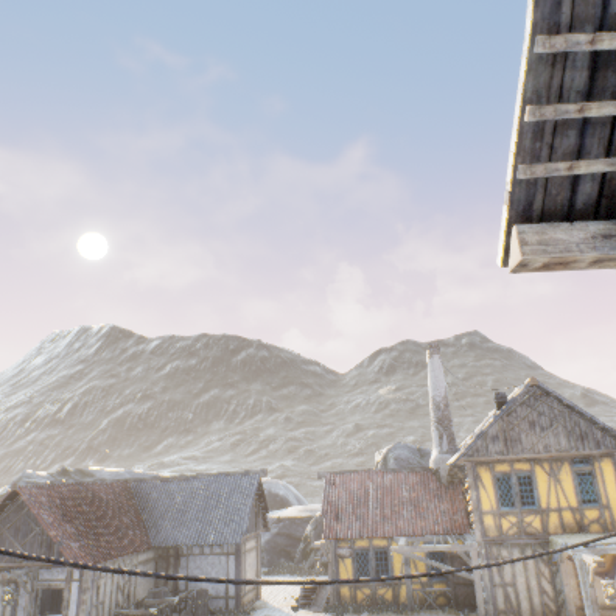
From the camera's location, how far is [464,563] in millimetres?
21182

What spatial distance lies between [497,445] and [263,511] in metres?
13.4

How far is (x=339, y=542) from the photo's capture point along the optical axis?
2274cm

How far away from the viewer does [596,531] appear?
1836 centimetres

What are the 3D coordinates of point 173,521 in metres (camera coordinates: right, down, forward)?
(-6.43, 10.36, 24.72)

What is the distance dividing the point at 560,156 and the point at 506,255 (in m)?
0.71

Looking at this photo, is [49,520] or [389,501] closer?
[49,520]

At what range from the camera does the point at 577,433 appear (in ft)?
63.2

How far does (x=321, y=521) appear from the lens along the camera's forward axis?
3277cm

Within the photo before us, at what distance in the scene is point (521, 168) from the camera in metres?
3.06

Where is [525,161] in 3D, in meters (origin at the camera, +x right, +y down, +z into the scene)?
(1.38, -0.93, 3.07)

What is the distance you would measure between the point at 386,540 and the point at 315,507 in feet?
72.3

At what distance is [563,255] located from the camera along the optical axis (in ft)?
10.2

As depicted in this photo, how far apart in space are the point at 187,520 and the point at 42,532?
653cm

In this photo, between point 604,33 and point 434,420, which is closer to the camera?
point 604,33

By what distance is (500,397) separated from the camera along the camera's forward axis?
22055 millimetres

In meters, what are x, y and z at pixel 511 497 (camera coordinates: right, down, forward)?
(8.05, 7.44, 19.35)

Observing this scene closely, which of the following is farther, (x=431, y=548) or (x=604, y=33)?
(x=431, y=548)

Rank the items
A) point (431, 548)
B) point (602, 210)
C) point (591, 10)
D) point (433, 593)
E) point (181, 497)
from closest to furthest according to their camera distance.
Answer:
1. point (591, 10)
2. point (602, 210)
3. point (431, 548)
4. point (433, 593)
5. point (181, 497)

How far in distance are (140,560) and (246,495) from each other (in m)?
5.32

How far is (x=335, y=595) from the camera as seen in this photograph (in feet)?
73.9

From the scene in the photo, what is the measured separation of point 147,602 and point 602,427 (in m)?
20.0

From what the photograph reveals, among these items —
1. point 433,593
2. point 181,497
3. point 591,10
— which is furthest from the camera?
point 181,497
